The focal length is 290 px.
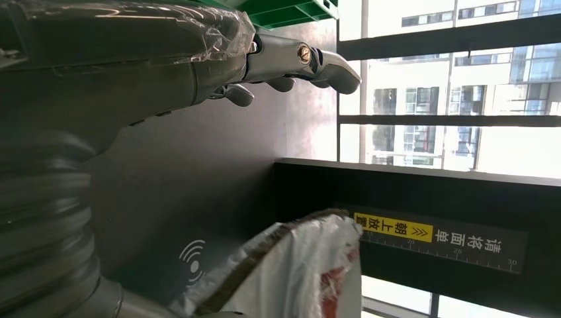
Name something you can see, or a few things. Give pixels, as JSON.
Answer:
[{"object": "parcel", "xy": [298, 271]}]

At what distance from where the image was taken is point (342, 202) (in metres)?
0.386
